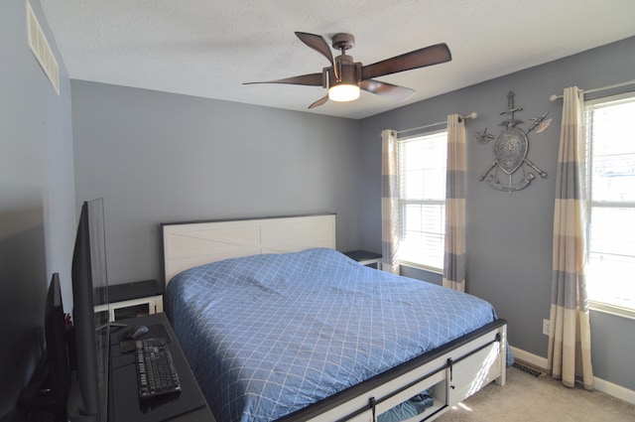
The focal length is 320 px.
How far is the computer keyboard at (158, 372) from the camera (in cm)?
135.7
